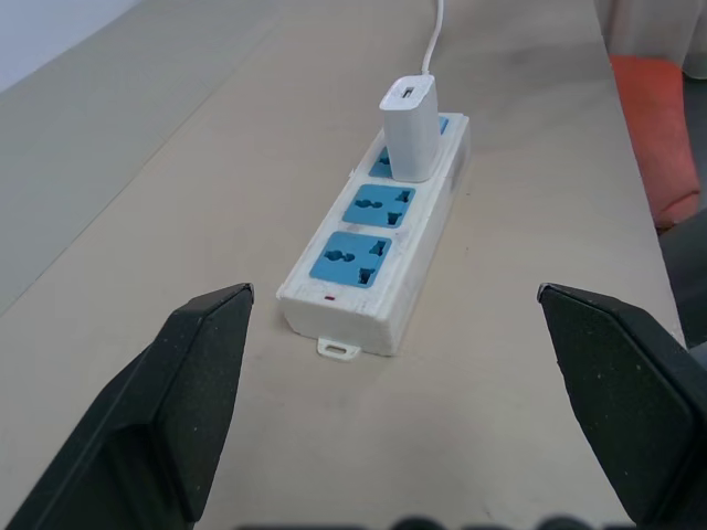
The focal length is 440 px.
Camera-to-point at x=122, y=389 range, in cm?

6.3

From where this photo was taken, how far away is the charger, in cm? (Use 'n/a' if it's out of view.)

21.9

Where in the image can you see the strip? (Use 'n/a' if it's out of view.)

x=377, y=242

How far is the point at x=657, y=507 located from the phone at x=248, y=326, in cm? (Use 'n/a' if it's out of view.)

n/a

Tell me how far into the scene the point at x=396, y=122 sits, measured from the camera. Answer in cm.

21.9

